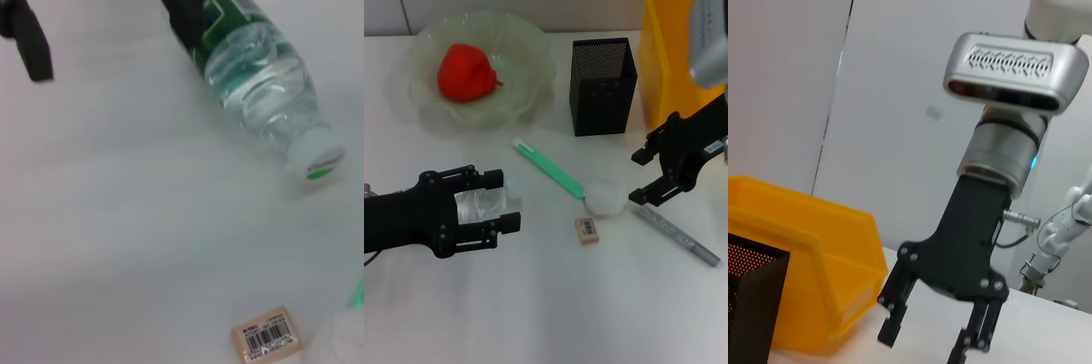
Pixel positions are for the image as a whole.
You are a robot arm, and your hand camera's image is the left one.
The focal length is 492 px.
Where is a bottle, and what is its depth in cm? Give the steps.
Position in the image: (259, 72)
Opposite edges: (226, 112), (298, 54)
Apparent size = sqrt((298 - 226)**2 + (112 - 54)**2) = 92 px
Physical size ~ 5.6 cm
Distance = focal length * physical size / apparent size = 492 * 5.6 / 92 = 29.9 cm
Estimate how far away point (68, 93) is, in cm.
35.8
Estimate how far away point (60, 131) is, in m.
0.34
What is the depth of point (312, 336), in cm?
26.5
